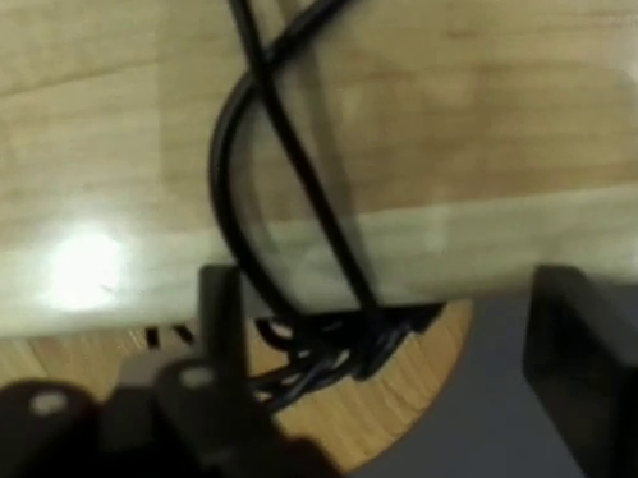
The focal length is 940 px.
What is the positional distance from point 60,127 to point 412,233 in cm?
6.5

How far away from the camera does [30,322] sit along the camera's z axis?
0.576ft

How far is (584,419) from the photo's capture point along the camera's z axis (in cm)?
14.7

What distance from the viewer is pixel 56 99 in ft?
0.52

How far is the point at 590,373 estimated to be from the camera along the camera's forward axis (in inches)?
5.70

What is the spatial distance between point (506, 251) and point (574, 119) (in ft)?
0.09

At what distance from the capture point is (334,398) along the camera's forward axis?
0.57 metres

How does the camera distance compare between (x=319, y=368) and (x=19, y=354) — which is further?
(x=19, y=354)

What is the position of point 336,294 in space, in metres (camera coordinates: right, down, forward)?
(0.003, 0.010, 0.174)

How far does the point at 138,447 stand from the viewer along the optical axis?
0.11 meters

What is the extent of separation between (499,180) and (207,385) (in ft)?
0.23

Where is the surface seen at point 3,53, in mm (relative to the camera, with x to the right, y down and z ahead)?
(-53, -32, 154)

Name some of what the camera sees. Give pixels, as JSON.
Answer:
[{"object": "black cable", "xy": [262, 68]}]

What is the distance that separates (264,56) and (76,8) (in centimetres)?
3.2

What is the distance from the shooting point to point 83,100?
0.16m

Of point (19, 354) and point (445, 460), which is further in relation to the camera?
point (445, 460)

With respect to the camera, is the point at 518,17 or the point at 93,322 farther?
the point at 93,322

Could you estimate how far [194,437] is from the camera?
0.357 ft
